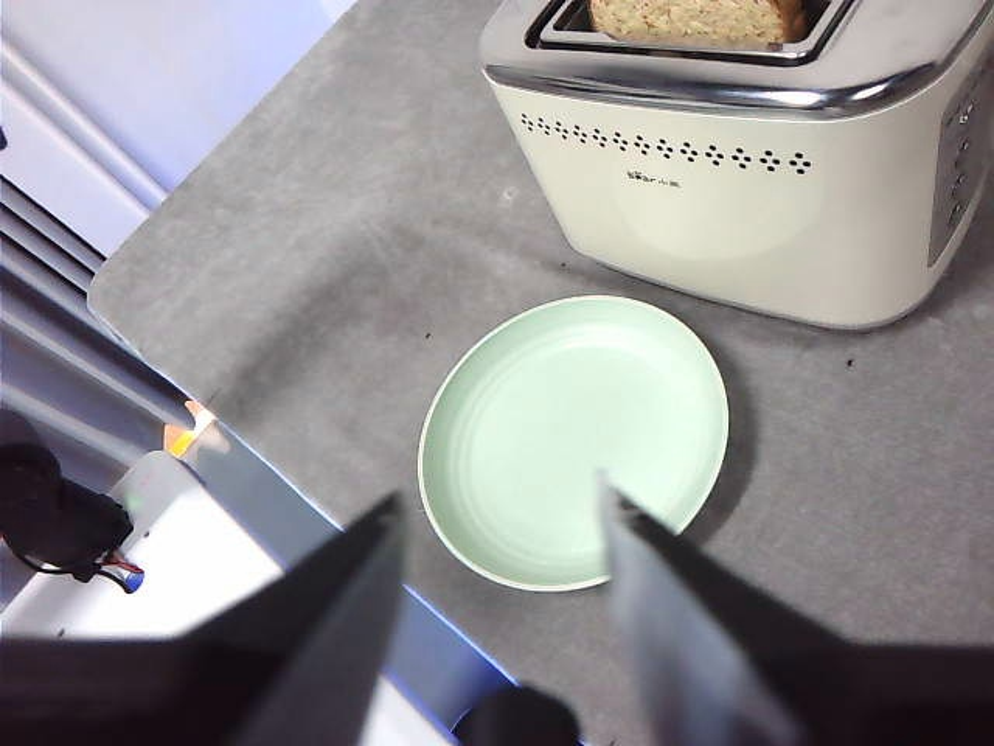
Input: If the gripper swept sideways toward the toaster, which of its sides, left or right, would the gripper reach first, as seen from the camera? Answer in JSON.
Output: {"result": "left"}
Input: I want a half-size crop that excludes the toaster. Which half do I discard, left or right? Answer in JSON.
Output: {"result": "right"}
